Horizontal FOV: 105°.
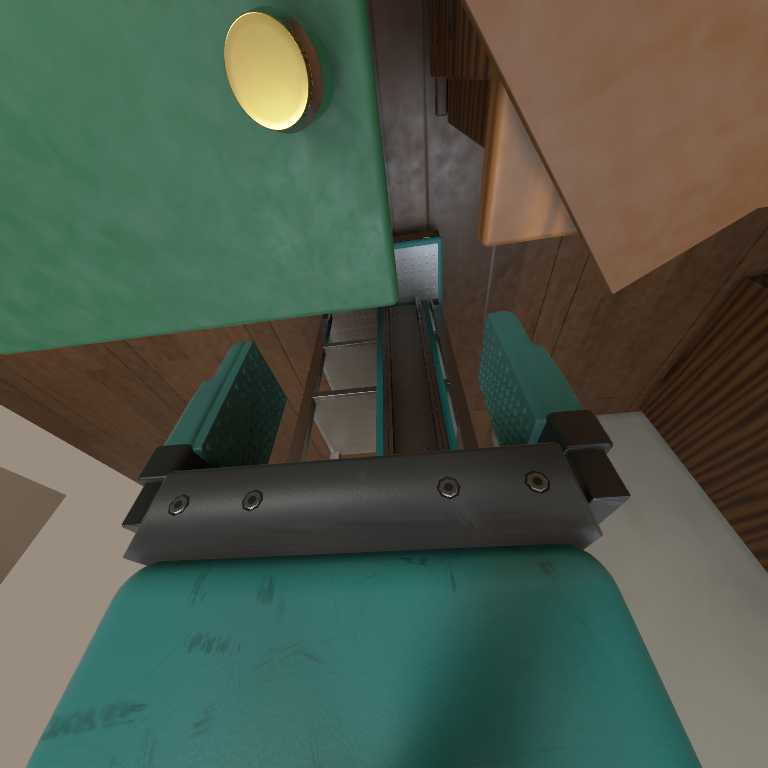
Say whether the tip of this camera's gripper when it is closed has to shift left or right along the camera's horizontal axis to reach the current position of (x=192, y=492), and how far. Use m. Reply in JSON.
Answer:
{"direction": "left", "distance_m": 0.040}

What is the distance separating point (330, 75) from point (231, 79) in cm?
11.1

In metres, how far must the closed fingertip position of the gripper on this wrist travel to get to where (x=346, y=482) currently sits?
0.074

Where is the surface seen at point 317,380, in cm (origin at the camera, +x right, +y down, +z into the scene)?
(-23.7, -1.2, 103.7)

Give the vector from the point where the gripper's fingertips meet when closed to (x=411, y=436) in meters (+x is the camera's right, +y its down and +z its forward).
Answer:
(0.082, 0.157, 0.684)

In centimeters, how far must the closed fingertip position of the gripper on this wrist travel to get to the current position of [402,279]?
116.5

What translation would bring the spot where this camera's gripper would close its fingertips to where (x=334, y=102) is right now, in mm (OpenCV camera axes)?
(-49, -293, 183)

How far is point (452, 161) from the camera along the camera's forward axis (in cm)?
103.8

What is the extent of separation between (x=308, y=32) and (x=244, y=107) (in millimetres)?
80

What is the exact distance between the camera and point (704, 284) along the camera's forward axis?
1.394 metres

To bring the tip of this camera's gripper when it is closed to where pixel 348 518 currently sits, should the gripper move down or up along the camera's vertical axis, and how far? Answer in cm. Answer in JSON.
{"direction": "down", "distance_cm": 3.8}

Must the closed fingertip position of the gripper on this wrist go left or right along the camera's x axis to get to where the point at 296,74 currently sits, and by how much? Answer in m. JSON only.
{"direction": "left", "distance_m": 0.058}

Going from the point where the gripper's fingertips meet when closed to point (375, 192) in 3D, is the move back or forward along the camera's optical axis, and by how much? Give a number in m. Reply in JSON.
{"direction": "forward", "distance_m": 0.244}

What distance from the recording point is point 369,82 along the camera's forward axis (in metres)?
0.306

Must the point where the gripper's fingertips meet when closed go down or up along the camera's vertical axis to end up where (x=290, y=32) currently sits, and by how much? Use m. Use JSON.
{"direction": "up", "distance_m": 0.232}

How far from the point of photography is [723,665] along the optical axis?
4.107ft

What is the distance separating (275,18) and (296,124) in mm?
54

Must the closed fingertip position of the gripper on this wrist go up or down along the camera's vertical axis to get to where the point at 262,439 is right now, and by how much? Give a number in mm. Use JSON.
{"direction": "down", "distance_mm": 33}

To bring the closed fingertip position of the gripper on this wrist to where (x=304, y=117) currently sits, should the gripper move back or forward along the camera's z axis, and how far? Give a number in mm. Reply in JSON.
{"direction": "forward", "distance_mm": 114}

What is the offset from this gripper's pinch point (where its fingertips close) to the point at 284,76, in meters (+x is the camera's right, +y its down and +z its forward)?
(-0.067, -0.212, 0.079)
